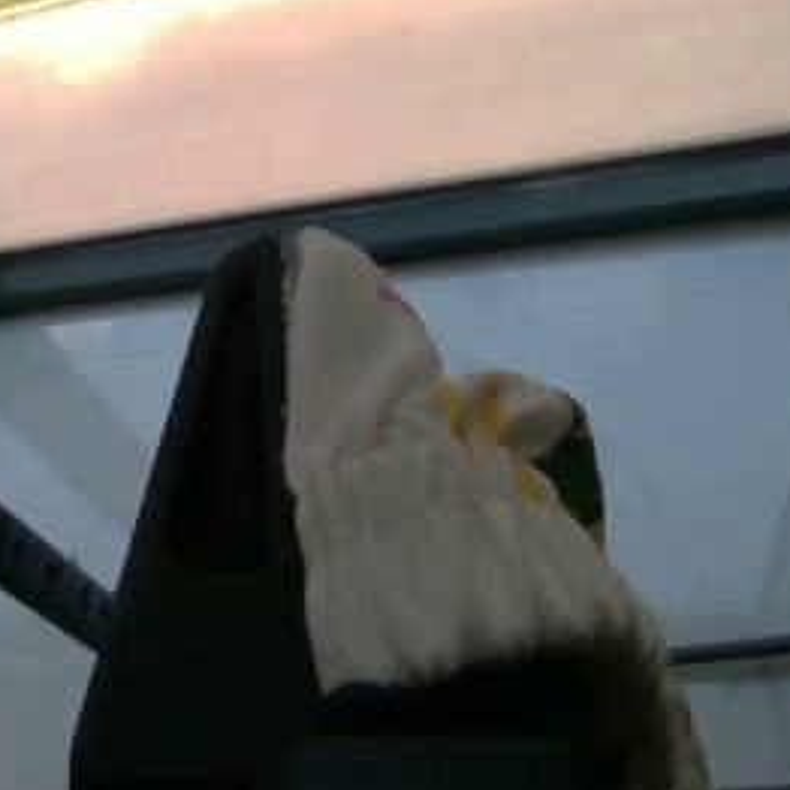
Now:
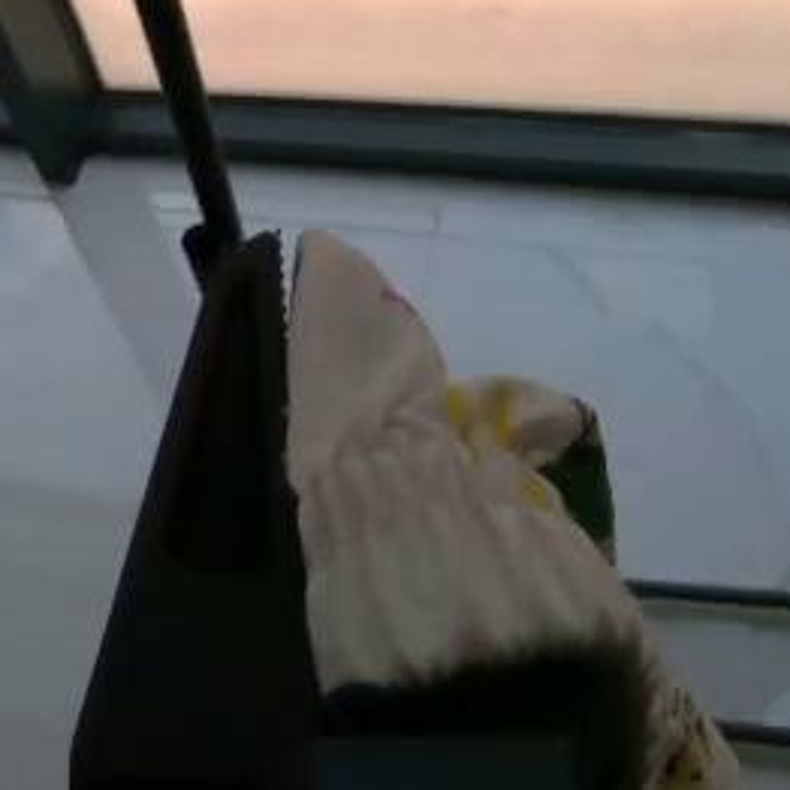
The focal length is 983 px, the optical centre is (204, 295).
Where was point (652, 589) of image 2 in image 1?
hidden
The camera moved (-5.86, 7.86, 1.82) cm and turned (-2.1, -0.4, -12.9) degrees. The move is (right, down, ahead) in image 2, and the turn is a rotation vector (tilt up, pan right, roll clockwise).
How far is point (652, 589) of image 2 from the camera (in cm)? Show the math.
In image 1: hidden, so can't triangulate
Estimated depth ~ 78.0 cm
